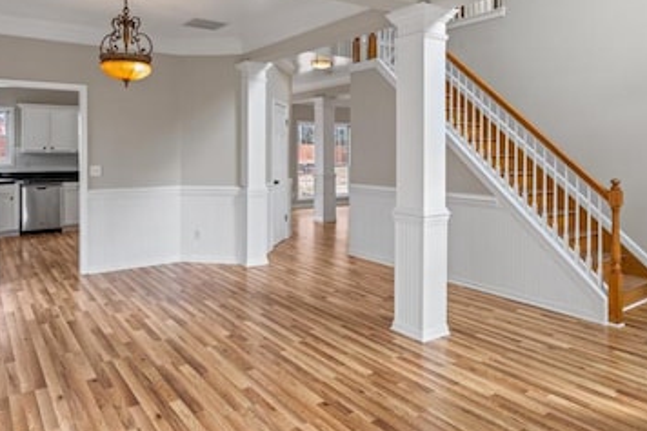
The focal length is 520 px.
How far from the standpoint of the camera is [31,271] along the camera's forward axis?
653 centimetres

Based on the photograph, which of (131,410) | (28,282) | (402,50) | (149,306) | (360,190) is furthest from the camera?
(360,190)

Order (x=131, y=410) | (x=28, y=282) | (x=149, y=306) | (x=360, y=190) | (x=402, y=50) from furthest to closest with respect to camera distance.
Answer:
(x=360, y=190) > (x=28, y=282) > (x=149, y=306) > (x=402, y=50) > (x=131, y=410)

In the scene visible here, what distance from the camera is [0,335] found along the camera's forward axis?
4.29 m

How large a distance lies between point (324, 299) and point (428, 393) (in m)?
2.13

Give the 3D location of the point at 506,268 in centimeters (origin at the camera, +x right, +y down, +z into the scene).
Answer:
(183, 51, 526)

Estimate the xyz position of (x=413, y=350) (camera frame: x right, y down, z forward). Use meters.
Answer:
(0.66, 0.96, 3.93)

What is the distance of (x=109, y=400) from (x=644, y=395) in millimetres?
3133

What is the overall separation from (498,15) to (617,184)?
9.96 feet

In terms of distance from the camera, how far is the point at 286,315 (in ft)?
15.5

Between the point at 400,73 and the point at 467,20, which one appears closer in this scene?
the point at 400,73

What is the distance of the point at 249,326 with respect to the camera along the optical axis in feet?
14.6

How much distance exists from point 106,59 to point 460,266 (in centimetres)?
410

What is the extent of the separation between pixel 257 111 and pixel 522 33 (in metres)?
3.43

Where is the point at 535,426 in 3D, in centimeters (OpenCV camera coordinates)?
(112, 109, 286)

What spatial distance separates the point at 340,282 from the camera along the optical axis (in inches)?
232

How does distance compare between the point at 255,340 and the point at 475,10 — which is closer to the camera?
the point at 255,340

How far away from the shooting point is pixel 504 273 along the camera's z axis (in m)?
5.28

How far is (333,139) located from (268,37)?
16.2ft

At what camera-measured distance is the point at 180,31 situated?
6123 millimetres

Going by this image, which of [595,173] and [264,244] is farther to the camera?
[264,244]

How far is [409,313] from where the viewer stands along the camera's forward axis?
13.7ft

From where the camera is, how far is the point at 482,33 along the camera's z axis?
6.63 metres
